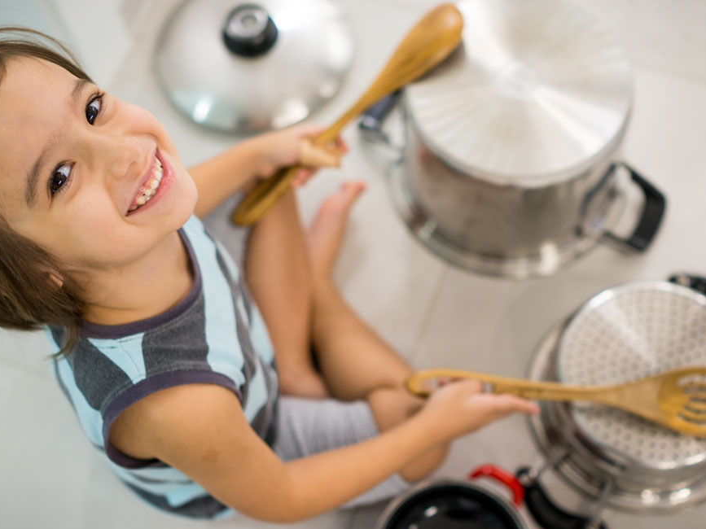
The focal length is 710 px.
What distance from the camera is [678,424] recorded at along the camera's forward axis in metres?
0.74

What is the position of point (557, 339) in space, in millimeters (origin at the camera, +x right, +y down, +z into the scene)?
(256, 95, 903)

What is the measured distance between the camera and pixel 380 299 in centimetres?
101

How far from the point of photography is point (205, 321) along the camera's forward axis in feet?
1.99

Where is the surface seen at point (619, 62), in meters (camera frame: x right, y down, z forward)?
(0.30, -0.23, 0.81)

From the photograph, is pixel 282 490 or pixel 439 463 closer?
pixel 282 490

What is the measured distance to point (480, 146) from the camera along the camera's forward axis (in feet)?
2.57

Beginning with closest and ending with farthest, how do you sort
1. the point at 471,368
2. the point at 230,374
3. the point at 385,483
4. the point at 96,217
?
the point at 96,217 → the point at 230,374 → the point at 385,483 → the point at 471,368

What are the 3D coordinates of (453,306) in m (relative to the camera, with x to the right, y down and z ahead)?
(0.14, 0.06, 0.99)

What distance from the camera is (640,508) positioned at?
87 cm

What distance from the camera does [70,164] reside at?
451 millimetres

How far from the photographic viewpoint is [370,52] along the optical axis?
45.6 inches

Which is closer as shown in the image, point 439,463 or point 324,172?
point 439,463

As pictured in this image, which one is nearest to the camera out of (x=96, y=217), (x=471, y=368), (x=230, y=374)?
(x=96, y=217)

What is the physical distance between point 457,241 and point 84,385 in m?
0.58

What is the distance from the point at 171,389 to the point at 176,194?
15cm

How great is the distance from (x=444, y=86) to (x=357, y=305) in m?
0.34

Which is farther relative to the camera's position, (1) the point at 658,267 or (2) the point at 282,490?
(1) the point at 658,267

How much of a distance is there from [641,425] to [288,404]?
38 centimetres

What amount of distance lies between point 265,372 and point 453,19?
1.41 ft

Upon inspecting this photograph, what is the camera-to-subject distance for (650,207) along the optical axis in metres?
0.97

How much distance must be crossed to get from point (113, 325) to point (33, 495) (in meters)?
0.44

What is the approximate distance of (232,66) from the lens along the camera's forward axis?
1.03 metres
